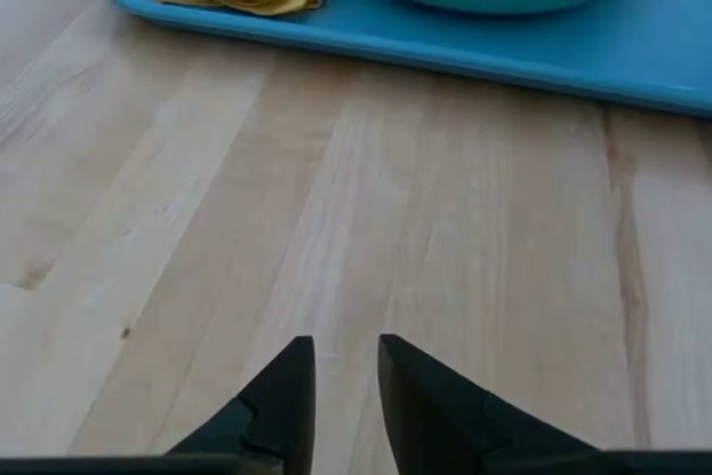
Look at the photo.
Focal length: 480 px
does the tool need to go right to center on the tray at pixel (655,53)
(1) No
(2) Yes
(2)
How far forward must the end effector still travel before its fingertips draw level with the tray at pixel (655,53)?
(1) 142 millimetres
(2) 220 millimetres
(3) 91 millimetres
(2)
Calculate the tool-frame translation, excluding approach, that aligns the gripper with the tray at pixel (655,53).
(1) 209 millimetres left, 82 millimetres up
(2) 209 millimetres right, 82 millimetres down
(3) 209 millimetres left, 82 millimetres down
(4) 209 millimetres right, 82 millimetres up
(4)
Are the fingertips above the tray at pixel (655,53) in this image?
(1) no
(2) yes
(1)
